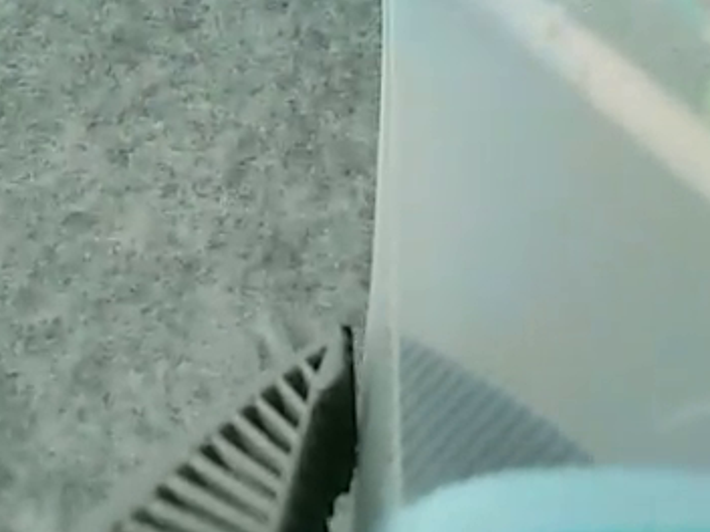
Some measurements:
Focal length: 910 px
Q1. which one is more distant the stationery @ [704, 140] or pixel [311, 57]
A. pixel [311, 57]
B. the stationery @ [704, 140]
A1. A. pixel [311, 57]

Q2. please estimate depth for pixel [109, 242]
A. 10.6 centimeters
B. 22.2 centimeters
C. 46.7 centimeters
D. 98.0 centimeters
A2. B. 22.2 centimeters

Q3. Report the depth value at pixel [287, 188].
A. 22.3 centimeters
B. 33.6 centimeters
A3. A. 22.3 centimeters

Q4. Is pixel [99, 222] nearer than 30 centimeters to the camera or not?
A. Yes
B. No
A4. A. Yes

Q5. Depth estimate for pixel [15, 287], please.
A. 160.2 centimeters
B. 82.7 centimeters
C. 22.0 centimeters
D. 42.7 centimeters
A5. C. 22.0 centimeters

Q6. Give the depth of pixel [585, 162] relative to the camera.
A. 17.5 centimeters
B. 59.4 centimeters
C. 32.2 centimeters
A6. A. 17.5 centimeters

